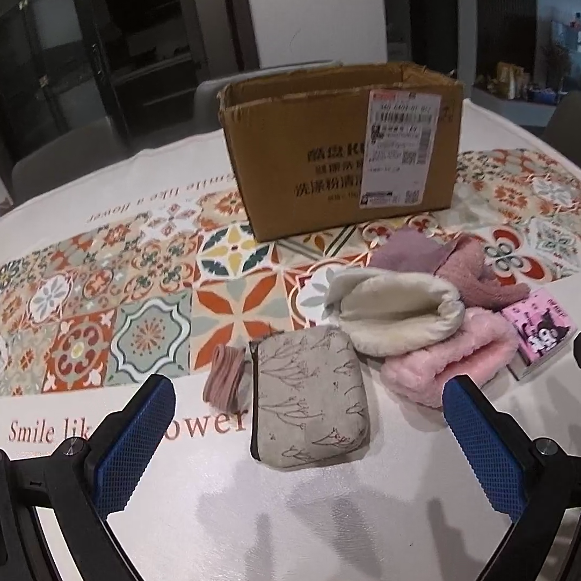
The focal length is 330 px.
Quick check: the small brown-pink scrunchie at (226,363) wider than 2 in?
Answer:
No.
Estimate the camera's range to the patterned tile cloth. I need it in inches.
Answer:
The depth is 12.6 in.
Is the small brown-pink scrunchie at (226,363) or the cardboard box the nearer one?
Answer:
The small brown-pink scrunchie is in front.
